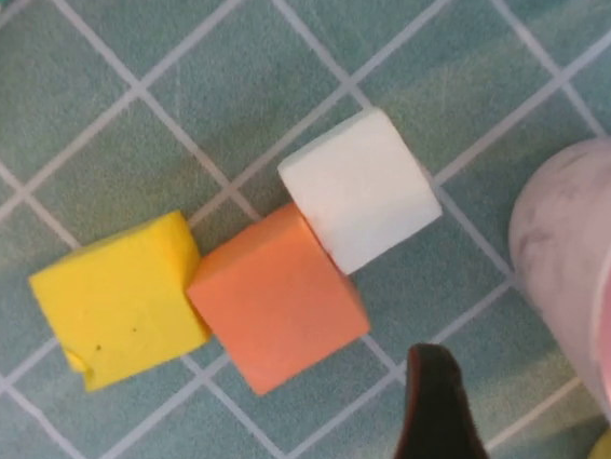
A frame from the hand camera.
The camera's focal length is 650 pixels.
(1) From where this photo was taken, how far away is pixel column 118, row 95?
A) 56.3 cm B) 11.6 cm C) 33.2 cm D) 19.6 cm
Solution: D
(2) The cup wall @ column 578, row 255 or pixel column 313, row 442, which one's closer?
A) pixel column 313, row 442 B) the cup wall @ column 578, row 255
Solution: B
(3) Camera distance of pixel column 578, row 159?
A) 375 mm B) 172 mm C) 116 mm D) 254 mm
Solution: B
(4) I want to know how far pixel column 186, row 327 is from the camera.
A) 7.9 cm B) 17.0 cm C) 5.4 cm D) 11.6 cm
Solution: B
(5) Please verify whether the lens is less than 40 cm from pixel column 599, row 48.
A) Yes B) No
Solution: A
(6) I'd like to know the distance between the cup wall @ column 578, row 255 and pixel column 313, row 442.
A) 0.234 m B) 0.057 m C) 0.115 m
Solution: C
